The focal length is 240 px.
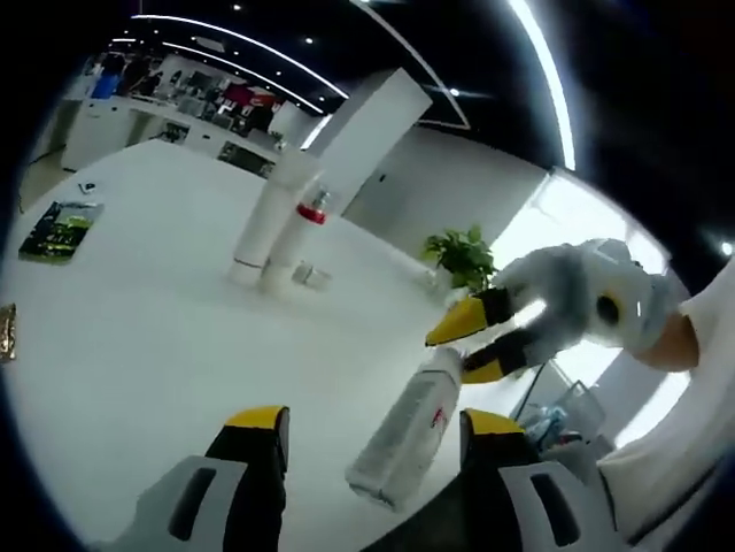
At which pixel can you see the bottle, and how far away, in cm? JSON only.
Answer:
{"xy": [408, 443], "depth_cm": 9.8}

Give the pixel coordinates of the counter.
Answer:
[138, 334]

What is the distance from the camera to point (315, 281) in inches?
16.15

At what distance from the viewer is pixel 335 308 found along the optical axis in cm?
41.5

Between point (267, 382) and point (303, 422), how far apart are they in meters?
0.05

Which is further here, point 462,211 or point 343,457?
point 462,211

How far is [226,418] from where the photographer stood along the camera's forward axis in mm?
150

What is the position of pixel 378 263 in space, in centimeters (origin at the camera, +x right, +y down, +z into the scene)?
(0.7, -12.9, 87.0)

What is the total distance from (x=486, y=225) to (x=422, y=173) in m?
1.25

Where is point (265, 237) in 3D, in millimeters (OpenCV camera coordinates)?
(-134, -75, 266)

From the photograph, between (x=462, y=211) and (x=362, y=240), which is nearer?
(x=362, y=240)

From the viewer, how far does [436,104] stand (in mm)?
2476

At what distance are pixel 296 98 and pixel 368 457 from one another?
641.0 centimetres

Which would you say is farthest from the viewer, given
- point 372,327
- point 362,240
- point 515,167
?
point 515,167

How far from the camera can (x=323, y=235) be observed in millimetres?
742

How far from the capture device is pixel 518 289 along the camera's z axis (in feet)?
0.50

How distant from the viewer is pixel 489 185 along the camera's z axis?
2.38 meters

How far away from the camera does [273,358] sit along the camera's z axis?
0.780ft

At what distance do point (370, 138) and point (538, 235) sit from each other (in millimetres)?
2101
